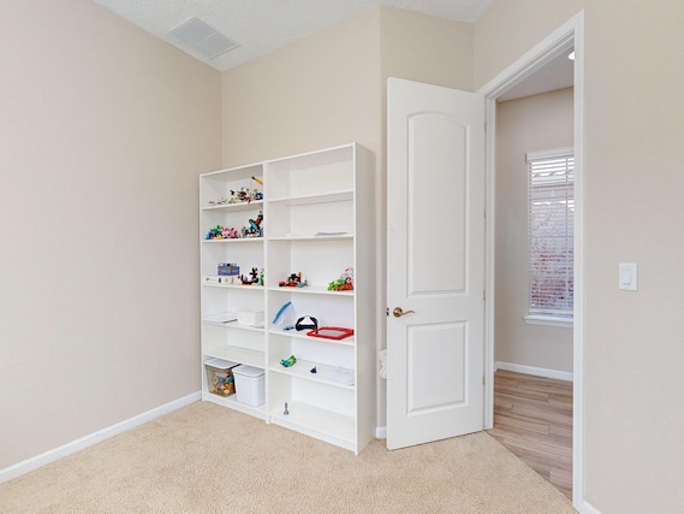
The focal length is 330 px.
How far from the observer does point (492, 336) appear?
2285 mm

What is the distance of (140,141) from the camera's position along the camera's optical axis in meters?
2.50

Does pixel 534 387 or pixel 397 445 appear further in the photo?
pixel 534 387

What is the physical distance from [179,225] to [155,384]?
1.26m

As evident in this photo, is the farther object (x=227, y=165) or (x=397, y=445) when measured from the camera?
(x=227, y=165)

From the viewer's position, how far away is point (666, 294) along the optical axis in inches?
45.8

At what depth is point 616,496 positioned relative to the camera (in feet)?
4.42

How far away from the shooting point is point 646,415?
4.05ft

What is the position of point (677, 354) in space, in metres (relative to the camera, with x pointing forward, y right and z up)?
(1.13, 1.20, -0.35)

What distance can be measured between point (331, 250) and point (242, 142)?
4.48 ft

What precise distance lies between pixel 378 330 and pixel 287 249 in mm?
949

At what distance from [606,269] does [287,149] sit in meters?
2.24

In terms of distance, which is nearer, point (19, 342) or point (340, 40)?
point (19, 342)

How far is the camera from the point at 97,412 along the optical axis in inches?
88.9

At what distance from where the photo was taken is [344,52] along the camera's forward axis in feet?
7.74

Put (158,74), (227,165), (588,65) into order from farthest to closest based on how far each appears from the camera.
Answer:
1. (227,165)
2. (158,74)
3. (588,65)

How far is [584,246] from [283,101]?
2.36 m

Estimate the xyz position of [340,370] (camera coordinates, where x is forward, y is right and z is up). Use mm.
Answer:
(2385, -5, -821)

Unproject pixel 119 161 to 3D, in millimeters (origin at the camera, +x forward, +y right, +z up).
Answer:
(2379, -1569, 672)

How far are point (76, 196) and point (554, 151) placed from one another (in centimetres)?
396

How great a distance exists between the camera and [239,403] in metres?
2.64

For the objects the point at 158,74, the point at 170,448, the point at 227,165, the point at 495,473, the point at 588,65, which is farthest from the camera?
the point at 227,165

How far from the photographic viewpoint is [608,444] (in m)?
1.38
